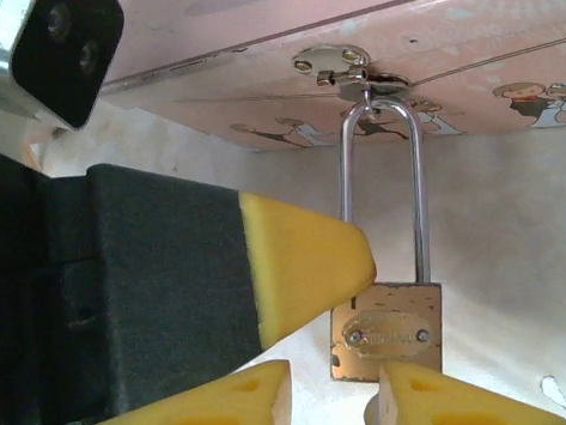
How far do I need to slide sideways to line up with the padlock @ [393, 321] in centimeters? right 1.5
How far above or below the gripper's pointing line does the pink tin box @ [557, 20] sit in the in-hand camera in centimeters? up 6.5
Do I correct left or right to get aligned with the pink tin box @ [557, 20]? right
